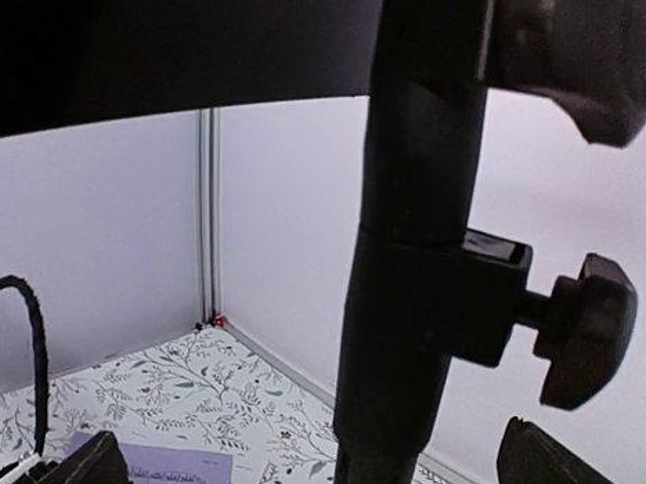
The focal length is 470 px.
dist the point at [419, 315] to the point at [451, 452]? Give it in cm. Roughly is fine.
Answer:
56 cm.
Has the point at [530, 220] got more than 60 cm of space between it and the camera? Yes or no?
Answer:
No.
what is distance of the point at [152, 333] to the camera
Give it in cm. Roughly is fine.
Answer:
84 cm.
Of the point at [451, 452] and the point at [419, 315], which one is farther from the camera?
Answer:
The point at [451, 452].
